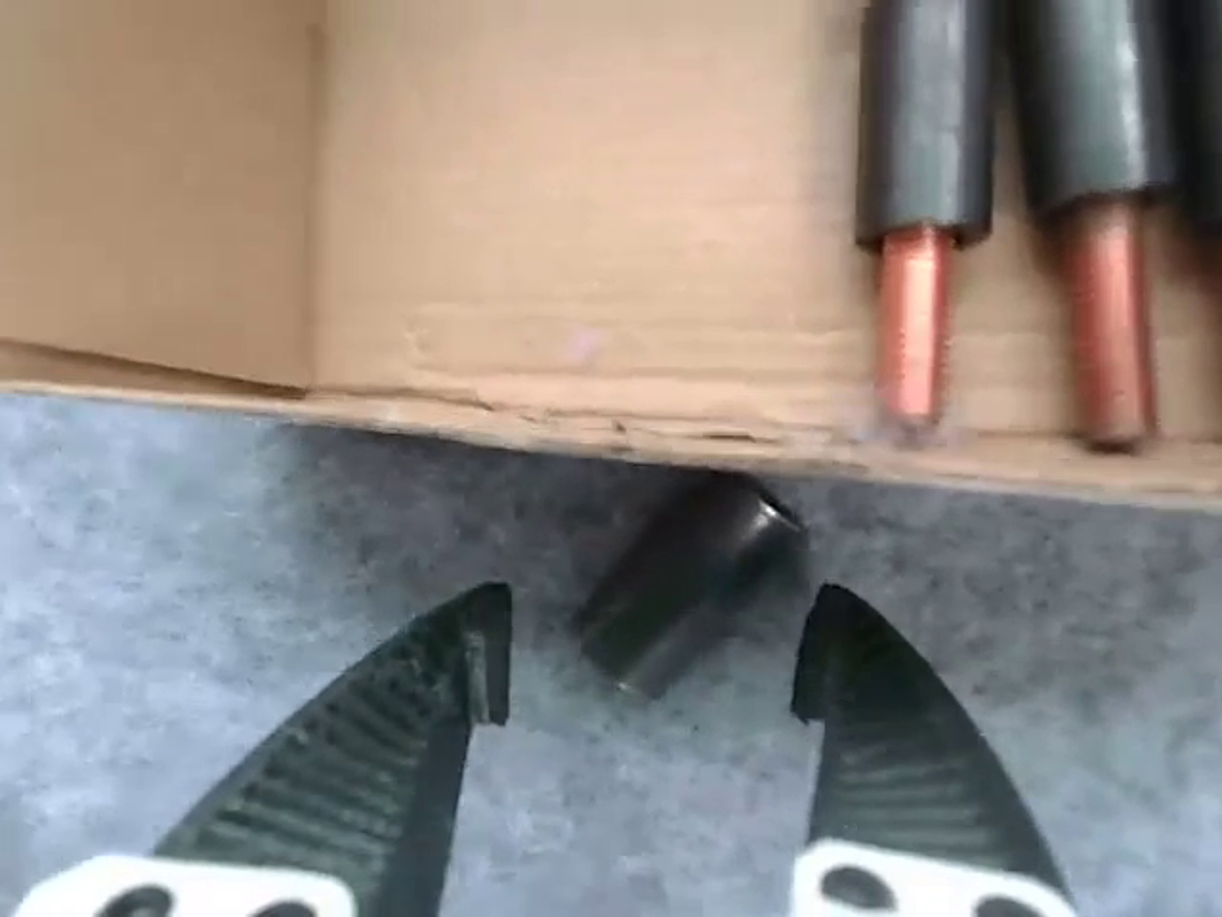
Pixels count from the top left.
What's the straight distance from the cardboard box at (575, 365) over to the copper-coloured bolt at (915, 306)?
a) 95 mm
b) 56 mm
b)
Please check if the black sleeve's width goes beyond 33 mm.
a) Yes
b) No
b)
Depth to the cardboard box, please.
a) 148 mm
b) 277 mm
a)
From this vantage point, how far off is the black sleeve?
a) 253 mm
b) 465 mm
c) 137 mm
c)
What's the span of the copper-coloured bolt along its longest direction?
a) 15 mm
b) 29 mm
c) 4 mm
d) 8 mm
b)
